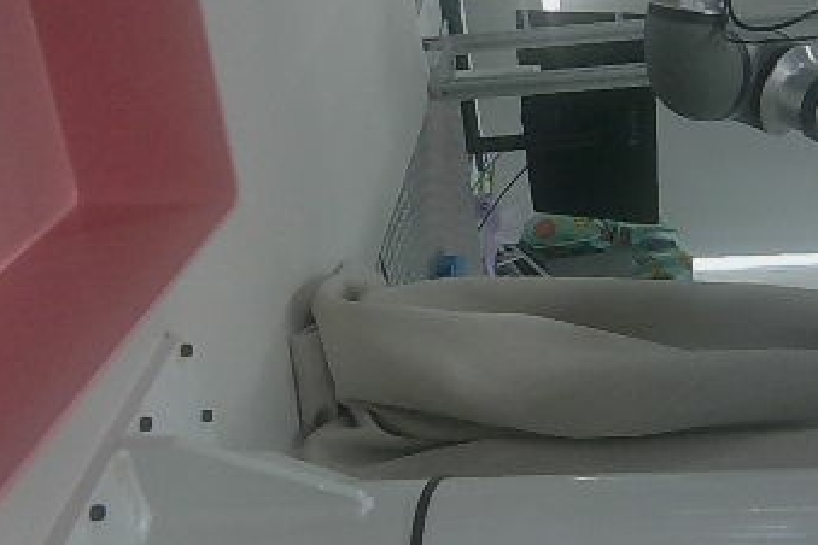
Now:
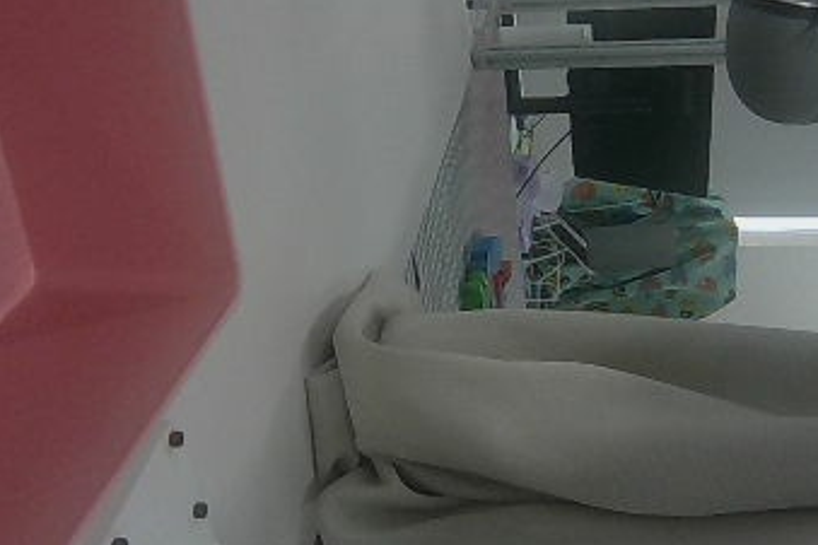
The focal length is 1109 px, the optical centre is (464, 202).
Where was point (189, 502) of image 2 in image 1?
[198, 407]
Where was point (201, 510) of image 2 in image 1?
[208, 415]
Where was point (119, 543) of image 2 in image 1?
[145, 421]
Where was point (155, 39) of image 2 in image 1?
[170, 1]
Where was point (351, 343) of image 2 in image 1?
[327, 304]
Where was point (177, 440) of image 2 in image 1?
[187, 351]
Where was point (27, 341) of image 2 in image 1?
[78, 235]
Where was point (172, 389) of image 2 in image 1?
[193, 253]
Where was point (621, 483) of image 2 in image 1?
[564, 411]
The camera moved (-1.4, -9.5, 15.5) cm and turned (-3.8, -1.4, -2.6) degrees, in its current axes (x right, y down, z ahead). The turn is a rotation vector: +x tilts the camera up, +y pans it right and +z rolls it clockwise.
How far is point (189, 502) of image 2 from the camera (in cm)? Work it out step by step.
Match in image 1: (198, 407)
Lens distortion: small
Corrected for the turn = (198, 407) rotated by (3.8, 1.4, 2.6) degrees = (222, 319)
Disparity in y = 319 - 502 = -183 px
Pixels from centre = 319 - 202 = 117 px
Depth = (focal length × move down - pixels from centre × move ahead) / disparity = (1109 × (-9.5) - 117 × 15.5) / (-183) = (-10535.5 - 1813.5) / (-183) = -12349 / (-183) = 67.5 cm
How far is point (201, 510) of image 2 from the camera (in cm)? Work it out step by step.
Match in image 1: (208, 415)
Lens distortion: small
Corrected for the turn = (208, 415) rotated by (3.8, 1.4, 2.6) degrees = (231, 328)
Disparity in y = 328 - 510 = -182 px
Pixels from centre = 328 - 202 = 126 px
Depth = (focal length × move down - pixels from centre × move ahead) / disparity = (1109 × (-9.5) - 126 × 15.5) / (-182) = (-10535.5 - 1953) / (-182) = -12488.5 / (-182) = 68.6 cm
